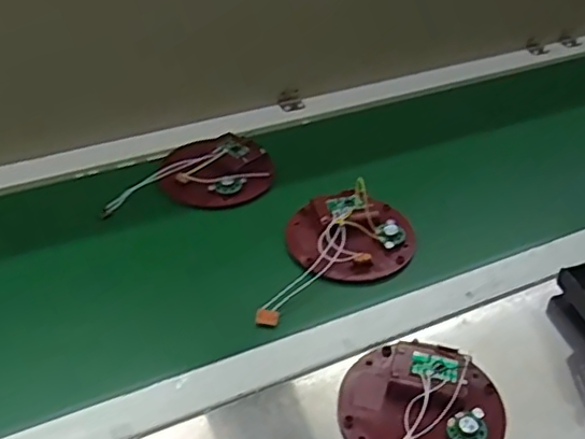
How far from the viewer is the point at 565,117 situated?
4.905ft

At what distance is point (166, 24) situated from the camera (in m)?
1.25

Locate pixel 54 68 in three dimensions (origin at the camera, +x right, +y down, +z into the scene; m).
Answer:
(-0.461, -0.289, 1.326)

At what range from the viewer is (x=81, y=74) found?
1321mm

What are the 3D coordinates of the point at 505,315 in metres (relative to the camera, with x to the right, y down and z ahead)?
(0.189, 0.085, 0.564)

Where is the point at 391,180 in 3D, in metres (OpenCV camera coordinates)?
(0.291, -0.110, 1.908)

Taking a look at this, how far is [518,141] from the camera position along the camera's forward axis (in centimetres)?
164.7

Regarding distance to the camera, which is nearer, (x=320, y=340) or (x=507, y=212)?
(x=320, y=340)

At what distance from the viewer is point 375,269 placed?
603mm

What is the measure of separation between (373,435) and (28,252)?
2.543ft

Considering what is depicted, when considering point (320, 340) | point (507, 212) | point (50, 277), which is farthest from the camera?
point (507, 212)

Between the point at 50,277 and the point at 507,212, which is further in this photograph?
the point at 507,212

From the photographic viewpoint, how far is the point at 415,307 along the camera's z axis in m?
0.56

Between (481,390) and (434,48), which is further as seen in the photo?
(434,48)

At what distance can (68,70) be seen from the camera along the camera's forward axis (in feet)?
4.35

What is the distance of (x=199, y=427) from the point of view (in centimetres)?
47.4

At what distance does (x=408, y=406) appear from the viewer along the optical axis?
1.525 feet

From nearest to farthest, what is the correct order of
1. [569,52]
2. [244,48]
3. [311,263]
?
[311,263], [569,52], [244,48]

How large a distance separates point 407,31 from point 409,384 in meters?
0.78

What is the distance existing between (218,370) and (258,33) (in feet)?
2.62

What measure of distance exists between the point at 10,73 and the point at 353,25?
68.0 cm

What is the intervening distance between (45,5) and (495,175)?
1.15 m

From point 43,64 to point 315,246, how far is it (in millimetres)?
934
